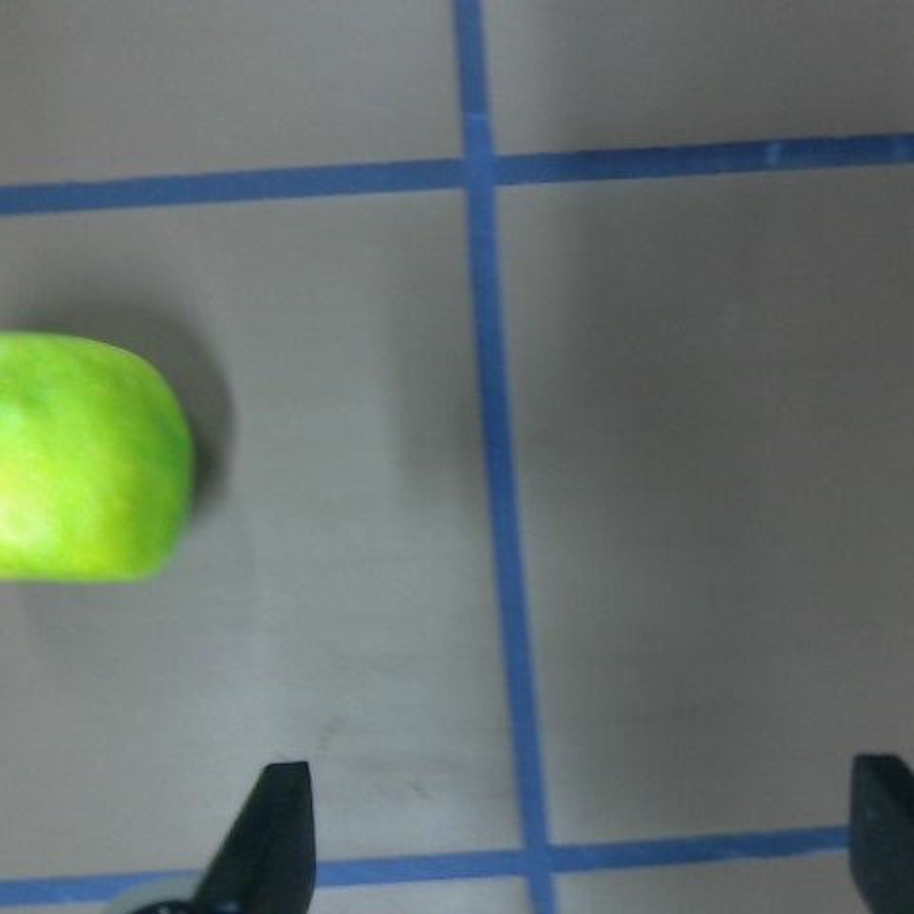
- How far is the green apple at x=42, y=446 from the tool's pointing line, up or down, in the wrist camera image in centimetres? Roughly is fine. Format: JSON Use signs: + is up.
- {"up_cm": 5}
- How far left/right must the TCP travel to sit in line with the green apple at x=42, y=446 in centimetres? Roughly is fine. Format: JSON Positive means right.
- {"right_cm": -13}
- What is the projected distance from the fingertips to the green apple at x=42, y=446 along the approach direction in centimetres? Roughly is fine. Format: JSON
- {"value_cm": 7}
